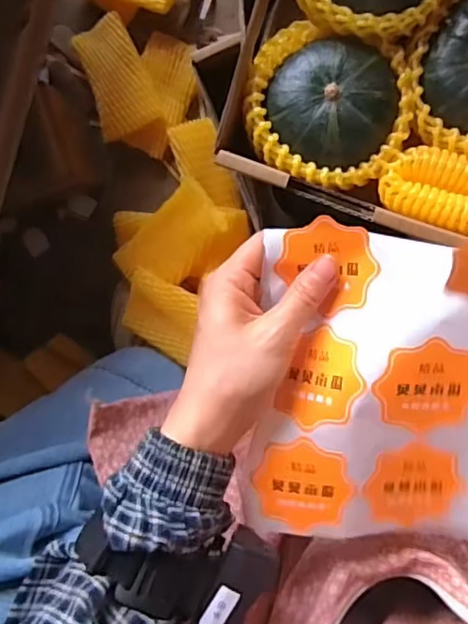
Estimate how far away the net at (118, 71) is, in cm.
60.6
